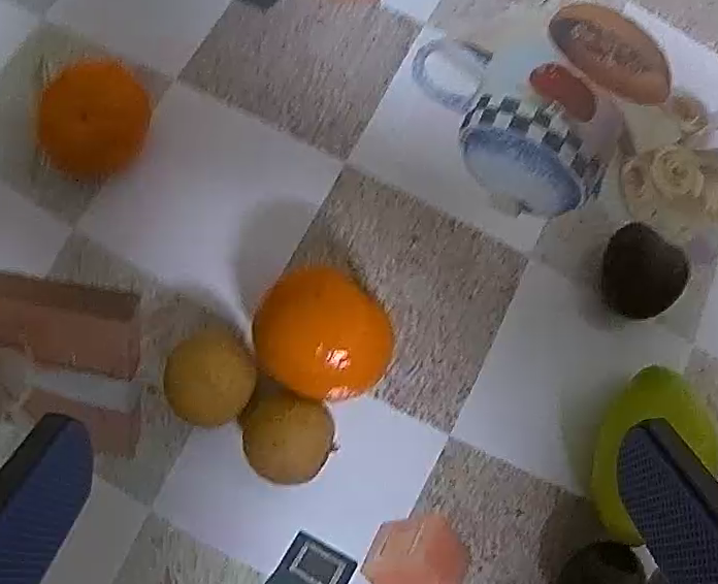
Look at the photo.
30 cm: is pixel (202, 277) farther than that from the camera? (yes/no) No.
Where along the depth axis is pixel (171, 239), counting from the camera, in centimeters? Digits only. 19
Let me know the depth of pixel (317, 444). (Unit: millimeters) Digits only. 160
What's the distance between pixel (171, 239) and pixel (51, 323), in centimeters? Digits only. 5
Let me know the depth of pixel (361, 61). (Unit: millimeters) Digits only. 206
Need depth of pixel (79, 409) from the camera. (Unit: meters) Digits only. 0.17
